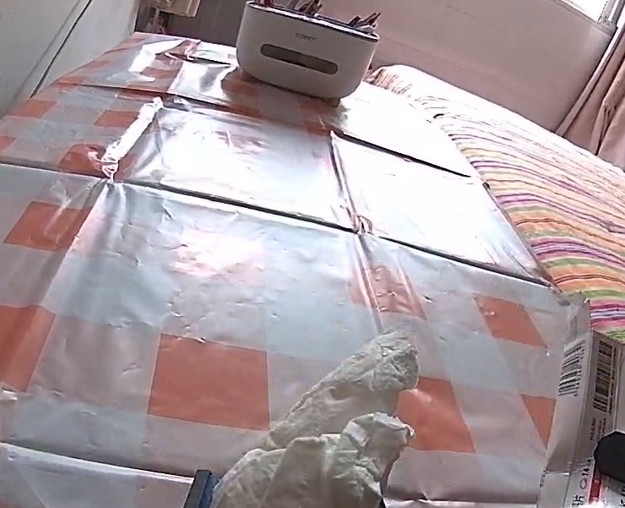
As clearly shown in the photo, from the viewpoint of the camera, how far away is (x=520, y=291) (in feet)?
1.44

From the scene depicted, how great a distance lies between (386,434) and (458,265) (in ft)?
1.15

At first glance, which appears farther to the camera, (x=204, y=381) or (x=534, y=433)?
(x=534, y=433)

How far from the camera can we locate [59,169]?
1.220ft

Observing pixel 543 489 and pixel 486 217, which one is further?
pixel 486 217

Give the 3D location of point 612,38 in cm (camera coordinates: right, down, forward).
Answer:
(166.0, -128.0, 238.2)

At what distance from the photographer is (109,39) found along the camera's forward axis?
1.23 metres

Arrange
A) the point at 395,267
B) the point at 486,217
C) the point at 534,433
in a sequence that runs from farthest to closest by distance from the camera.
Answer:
1. the point at 486,217
2. the point at 395,267
3. the point at 534,433

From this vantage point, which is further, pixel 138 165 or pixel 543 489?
pixel 138 165

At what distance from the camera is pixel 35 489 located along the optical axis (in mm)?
160

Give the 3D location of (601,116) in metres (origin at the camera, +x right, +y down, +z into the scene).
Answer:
(1.591, -0.828, 2.503)

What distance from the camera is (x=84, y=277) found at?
27.5 centimetres

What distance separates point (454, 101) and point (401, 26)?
1.49m

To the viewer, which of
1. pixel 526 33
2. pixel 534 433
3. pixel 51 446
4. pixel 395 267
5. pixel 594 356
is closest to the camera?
pixel 51 446

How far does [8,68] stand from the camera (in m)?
0.73

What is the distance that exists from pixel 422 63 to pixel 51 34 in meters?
2.10

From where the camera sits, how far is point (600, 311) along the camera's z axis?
49.3cm

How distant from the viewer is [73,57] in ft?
3.35

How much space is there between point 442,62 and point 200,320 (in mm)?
2647

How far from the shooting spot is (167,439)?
7.97 inches

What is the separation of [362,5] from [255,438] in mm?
2595

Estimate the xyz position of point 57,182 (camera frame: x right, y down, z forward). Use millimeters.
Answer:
(-188, -60, 354)

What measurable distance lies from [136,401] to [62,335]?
0.06 meters
